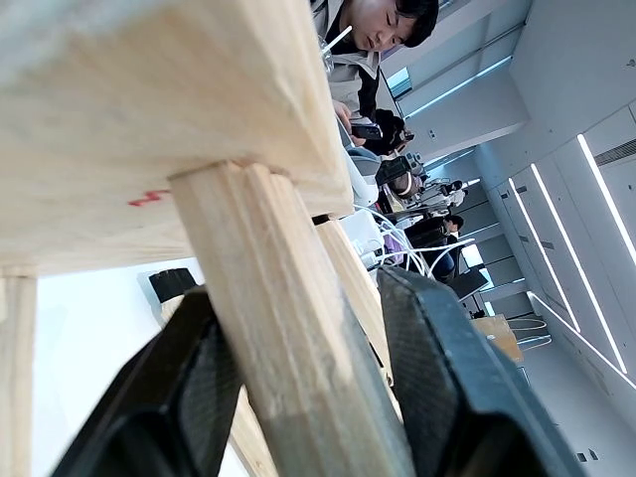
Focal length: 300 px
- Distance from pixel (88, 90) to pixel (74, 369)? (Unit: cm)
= 18.8
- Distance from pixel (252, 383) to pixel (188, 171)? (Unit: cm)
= 4.9
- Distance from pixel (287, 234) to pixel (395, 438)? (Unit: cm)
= 4.9
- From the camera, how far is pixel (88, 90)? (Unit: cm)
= 4.6
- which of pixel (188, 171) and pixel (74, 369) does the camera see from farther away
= pixel (74, 369)
